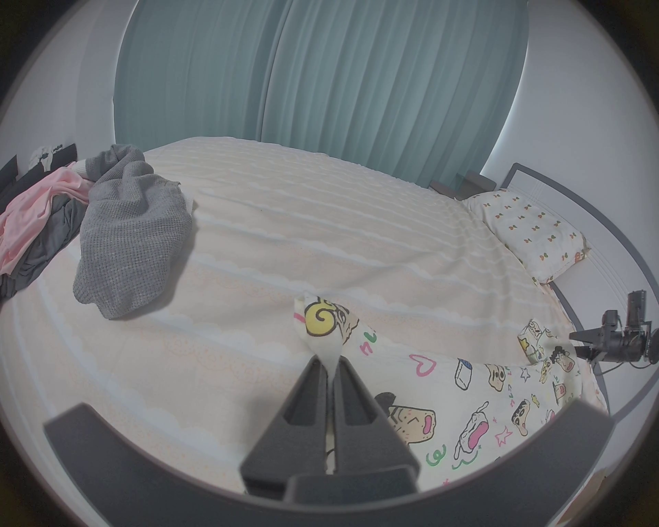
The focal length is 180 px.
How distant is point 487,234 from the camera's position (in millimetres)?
569

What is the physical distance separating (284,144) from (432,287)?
4.151 feet

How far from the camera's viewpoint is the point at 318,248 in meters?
0.235

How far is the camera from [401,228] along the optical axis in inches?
14.10

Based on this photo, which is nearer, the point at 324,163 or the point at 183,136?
the point at 324,163

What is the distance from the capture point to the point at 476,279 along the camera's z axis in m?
0.280

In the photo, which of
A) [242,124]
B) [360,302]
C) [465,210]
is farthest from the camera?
[242,124]

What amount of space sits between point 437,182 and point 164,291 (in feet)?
5.550

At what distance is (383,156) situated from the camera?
43.50 inches

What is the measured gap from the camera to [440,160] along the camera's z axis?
1.116m

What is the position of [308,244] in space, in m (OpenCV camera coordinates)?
(-0.026, -0.026, 0.237)

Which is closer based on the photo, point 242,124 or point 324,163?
point 324,163

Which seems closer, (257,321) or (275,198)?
(257,321)

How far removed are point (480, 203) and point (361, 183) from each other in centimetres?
75.5

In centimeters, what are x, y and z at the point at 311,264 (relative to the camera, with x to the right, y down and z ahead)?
(-1.9, 0.1, 20.9)

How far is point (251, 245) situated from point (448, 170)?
1.609 meters

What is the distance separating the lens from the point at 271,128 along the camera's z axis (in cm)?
98.0

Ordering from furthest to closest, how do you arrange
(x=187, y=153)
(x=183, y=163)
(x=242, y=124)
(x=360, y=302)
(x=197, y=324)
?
1. (x=242, y=124)
2. (x=187, y=153)
3. (x=183, y=163)
4. (x=360, y=302)
5. (x=197, y=324)

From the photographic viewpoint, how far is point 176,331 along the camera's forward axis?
11.1 cm

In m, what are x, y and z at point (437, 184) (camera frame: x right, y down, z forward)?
(0.897, -0.653, 1.248)

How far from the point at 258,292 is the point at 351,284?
99mm

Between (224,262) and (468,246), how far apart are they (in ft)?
1.775

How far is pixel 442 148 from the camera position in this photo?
1.047m
